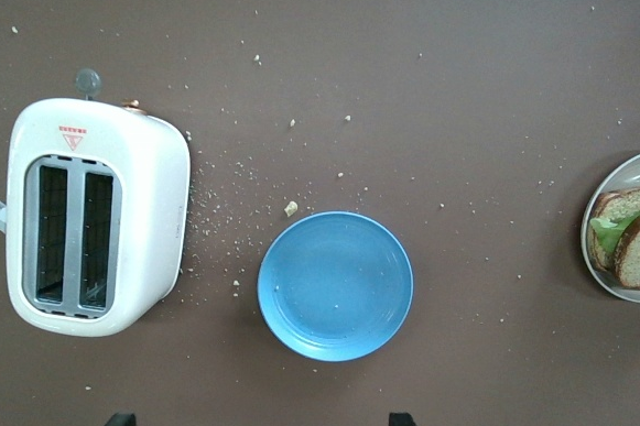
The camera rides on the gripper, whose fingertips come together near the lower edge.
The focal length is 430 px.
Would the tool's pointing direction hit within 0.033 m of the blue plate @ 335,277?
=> No
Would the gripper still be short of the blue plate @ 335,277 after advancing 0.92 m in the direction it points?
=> No
